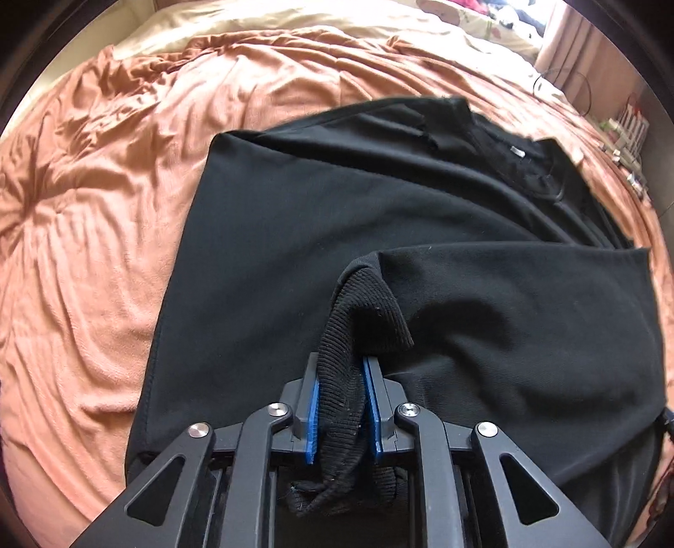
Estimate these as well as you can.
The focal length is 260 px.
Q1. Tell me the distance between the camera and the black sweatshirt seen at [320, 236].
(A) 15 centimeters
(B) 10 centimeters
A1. (A) 15 centimeters

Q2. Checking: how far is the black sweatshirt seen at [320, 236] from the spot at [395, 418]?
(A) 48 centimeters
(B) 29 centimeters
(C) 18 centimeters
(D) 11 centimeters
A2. (D) 11 centimeters

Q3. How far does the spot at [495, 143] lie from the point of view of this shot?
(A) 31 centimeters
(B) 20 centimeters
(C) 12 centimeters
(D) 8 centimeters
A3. (B) 20 centimeters

